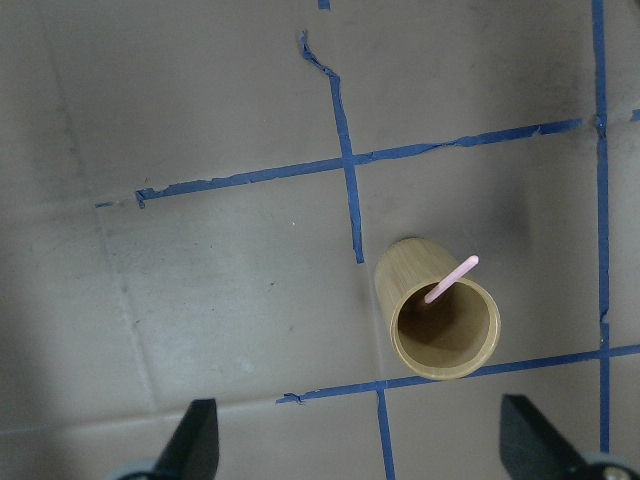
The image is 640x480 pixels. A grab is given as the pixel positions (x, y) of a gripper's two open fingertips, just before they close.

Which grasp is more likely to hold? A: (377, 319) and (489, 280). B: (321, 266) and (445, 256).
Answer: A

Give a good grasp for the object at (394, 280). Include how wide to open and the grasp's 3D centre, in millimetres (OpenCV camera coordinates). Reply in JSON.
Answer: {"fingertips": [[382, 330], [483, 279]], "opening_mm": 90, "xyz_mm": [86, 56, 374]}

